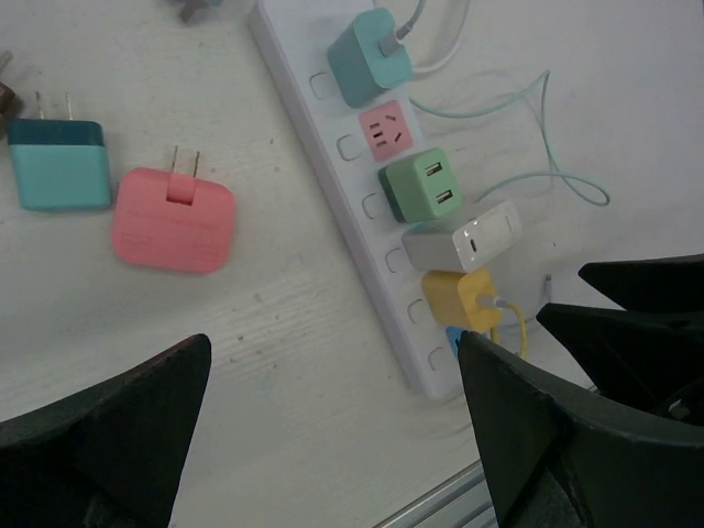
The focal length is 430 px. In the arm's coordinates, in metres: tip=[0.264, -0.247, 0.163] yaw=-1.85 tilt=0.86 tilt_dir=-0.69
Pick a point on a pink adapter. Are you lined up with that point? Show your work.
Pink adapter: pixel (174, 219)
Going straight down, the gripper lands at: (248, 289)
Gap right in the image ~ -0.045 m
Gap up in the image ~ 0.045 m
Image right, in the arm's axes = (cos(yaw), sin(yaw)) = (cos(-1.85), sin(-1.85)) = (-0.276, -0.961)
Image up, in the arm's axes = (-sin(yaw), cos(yaw)) = (0.961, -0.276)
Move = gap right * image right + gap up * image up = -0.045 * (-0.276, -0.961) + 0.045 * (0.961, -0.276) = (0.056, 0.031) m
Goal = tip + move = (0.264, -0.247) + (0.056, 0.031) = (0.320, -0.216) m
Length of the move = sqrt(0.056**2 + 0.031**2) = 0.064 m
Lined up (within 0.02 m)? 0.064 >= 0.02, so no
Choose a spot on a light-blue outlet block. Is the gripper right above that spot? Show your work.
Light-blue outlet block: pixel (363, 70)
Going straight down, the gripper lands at: (248, 289)
Gap right in the image ~ 0.054 m
Gap up in the image ~ 0.130 m
Image right, in the arm's axes = (cos(yaw), sin(yaw)) = (cos(-1.85), sin(-1.85)) = (-0.276, -0.961)
Image up, in the arm's axes = (-sin(yaw), cos(yaw)) = (0.961, -0.276)
Move = gap right * image right + gap up * image up = 0.054 * (-0.276, -0.961) + 0.130 * (0.961, -0.276) = (0.110, -0.088) m
Goal = tip + move = (0.264, -0.247) + (0.110, -0.088) = (0.374, -0.335) m
Length of the move = sqrt(0.110**2 + (-0.088)**2) = 0.141 m
Lined up (within 0.02 m)? 0.141 >= 0.02, so no
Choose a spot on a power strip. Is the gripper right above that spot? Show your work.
Power strip: pixel (294, 32)
Going straight down, the gripper lands at: (248, 289)
Gap right in the image ~ 0.026 m
Gap up in the image ~ 0.161 m
Image right, in the arm's axes = (cos(yaw), sin(yaw)) = (cos(-1.85), sin(-1.85)) = (-0.276, -0.961)
Image up, in the arm's axes = (-sin(yaw), cos(yaw)) = (0.961, -0.276)
Move = gap right * image right + gap up * image up = 0.026 * (-0.276, -0.961) + 0.161 * (0.961, -0.276) = (0.148, -0.069) m
Goal = tip + move = (0.264, -0.247) + (0.148, -0.069) = (0.412, -0.316) m
Length of the move = sqrt(0.148**2 + (-0.069)**2) = 0.163 m
Lined up (within 0.02 m)? 0.163 >= 0.02, so no
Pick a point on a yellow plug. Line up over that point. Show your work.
Yellow plug: pixel (451, 292)
Going straight down, the gripper lands at: (248, 289)
Gap right in the image ~ 0.120 m
Gap up in the image ~ 0.000 m
Image right, in the arm's axes = (cos(yaw), sin(yaw)) = (cos(-1.85), sin(-1.85)) = (-0.276, -0.961)
Image up, in the arm's axes = (-sin(yaw), cos(yaw)) = (0.961, -0.276)
Move = gap right * image right + gap up * image up = 0.120 * (-0.276, -0.961) + 0.000 * (0.961, -0.276) = (-0.033, -0.115) m
Goal = tip + move = (0.264, -0.247) + (-0.033, -0.115) = (0.231, -0.362) m
Length of the move = sqrt((-0.033)**2 + (-0.115)**2) = 0.120 m
Lined up already (within 0.02 m)? 0.120 >= 0.02, so no
